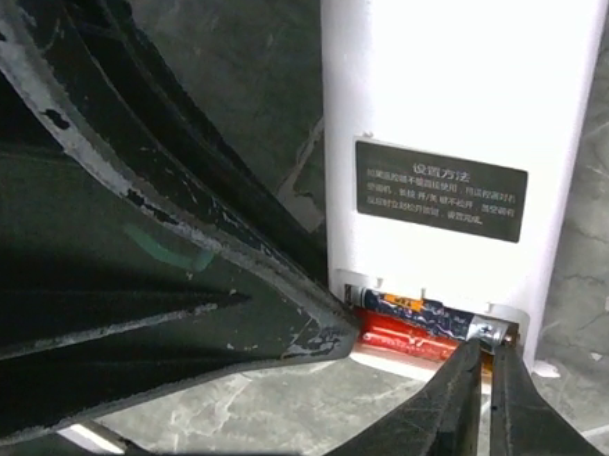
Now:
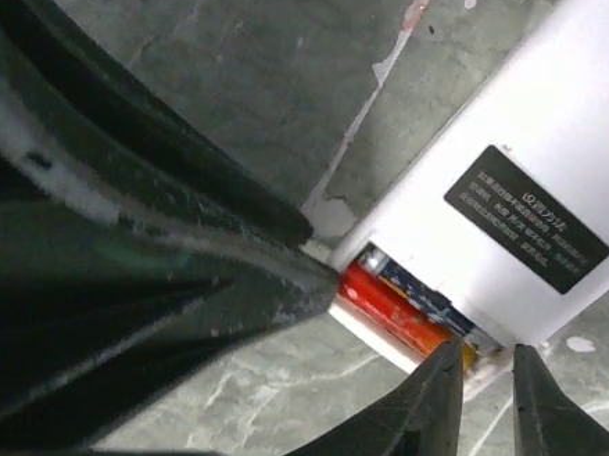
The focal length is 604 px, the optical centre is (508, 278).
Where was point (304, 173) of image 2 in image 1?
[275, 168]
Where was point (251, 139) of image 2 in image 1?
[226, 131]
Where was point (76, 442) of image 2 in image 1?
moved
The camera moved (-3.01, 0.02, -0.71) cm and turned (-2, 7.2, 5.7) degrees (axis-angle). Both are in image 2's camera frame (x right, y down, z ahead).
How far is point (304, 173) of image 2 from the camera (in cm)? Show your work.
Match in image 1: (275, 168)
Lens distortion: small
Corrected for the turn = (275, 168) rotated by (2, -7.2, -5.7) degrees = (169, 168)
Parallax in x = 169 - 304 = -135 px
Pixels from centre = 169 - 508 = -339 px
Depth = (focal length · move right - pixels from centre · move ahead) / parallax = (604 · (-3.01) - (-339) · (-0.71)) / (-135) = (-1818.04 - 240.69) / (-135) = -2058.73 / (-135) = 15.2 cm
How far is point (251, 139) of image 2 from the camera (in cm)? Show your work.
Match in image 1: (226, 131)
Lens distortion: small
Corrected for the turn = (226, 131) rotated by (2, -7.2, -5.7) degrees = (108, 132)
Parallax in x = 108 - 251 = -143 px
Pixels from centre = 108 - 508 = -400 px
Depth = (focal length · move right - pixels from centre · move ahead) / parallax = (604 · (-3.01) - (-400) · (-0.71)) / (-143) = (-1818.04 - 284) / (-143) = -2102.04 / (-143) = 14.7 cm
